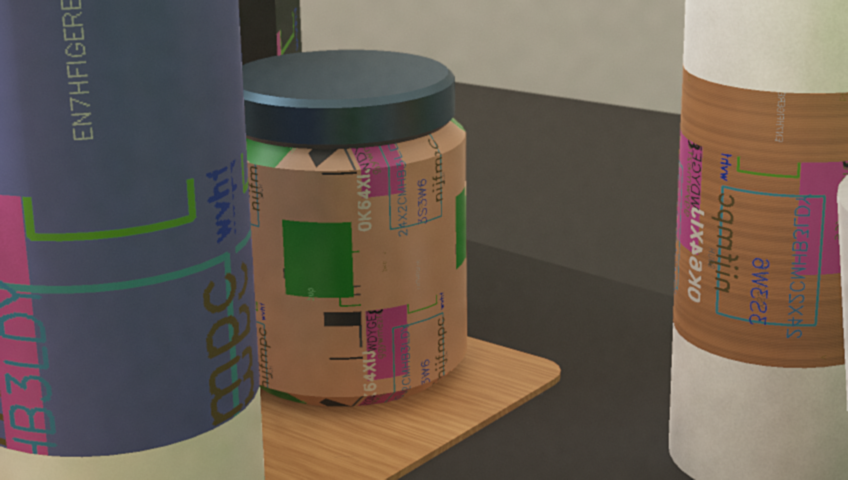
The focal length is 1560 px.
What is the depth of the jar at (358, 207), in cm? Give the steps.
True size ≈ 11.5 cm
Edge pixels: (350, 50), (370, 404)
Size in the image = sqrt((370 - 350)^2 + (404 - 50)^2) = 355 px
Depth = focal length * true size / size in the image = 1560 * 11.5 / 355 = 50.5 cm
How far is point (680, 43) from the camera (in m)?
3.507
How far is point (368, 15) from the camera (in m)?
3.993
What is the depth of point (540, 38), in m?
3.716
